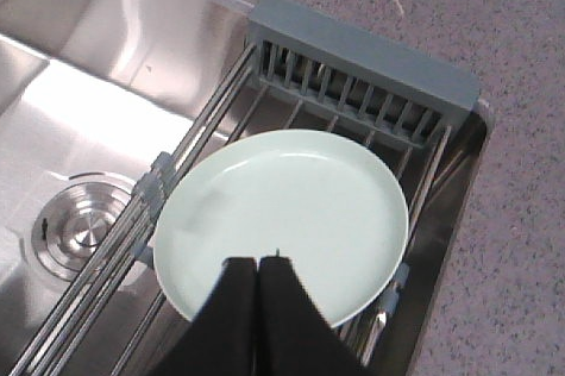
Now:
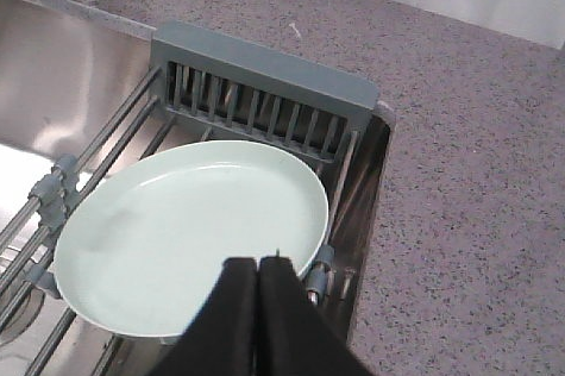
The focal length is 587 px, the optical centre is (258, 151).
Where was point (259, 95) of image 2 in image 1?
[353, 79]
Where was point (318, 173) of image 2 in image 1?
[405, 161]
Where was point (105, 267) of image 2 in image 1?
[196, 251]
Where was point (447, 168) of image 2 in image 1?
[540, 186]
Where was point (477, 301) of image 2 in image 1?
[544, 343]
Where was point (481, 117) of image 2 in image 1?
out of view
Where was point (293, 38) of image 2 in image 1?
[395, 17]
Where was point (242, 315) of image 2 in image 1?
on the gripper
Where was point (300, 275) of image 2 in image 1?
[371, 302]
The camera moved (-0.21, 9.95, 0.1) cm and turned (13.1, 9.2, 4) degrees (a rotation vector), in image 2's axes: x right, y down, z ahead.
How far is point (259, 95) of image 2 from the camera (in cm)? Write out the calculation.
In image 1: (353, 79)
Lens distortion: small
Without the rotation = (353, 79) rotated by (-13.1, -9.2, -4) degrees = (257, 211)
Parallax in y = 211 − 95 = 116 px
Pixels from centre = 211 − 151 = 60 px
Depth = (focal length × move down − pixels from centre × move ahead) / parallax = (587 × 9.95 − 60 × 0.1) / 116 = (5840.65 − 6) / 116 = 5834.65 / 116 = 50.3 cm
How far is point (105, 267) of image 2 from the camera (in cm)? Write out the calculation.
In image 1: (196, 251)
Lens distortion: small
Without the rotation = (196, 251) rotated by (-13.1, -9.2, -4) degrees = (103, 411)
Parallax in y = 411 − 267 = 144 px
Pixels from centre = 411 − 151 = 260 px
Depth = (focal length × move down − pixels from centre × move ahead) / parallax = (587 × 9.95 − 260 × 0.1) / 144 = (5840.65 − 26) / 144 = 5814.65 / 144 = 40.4 cm
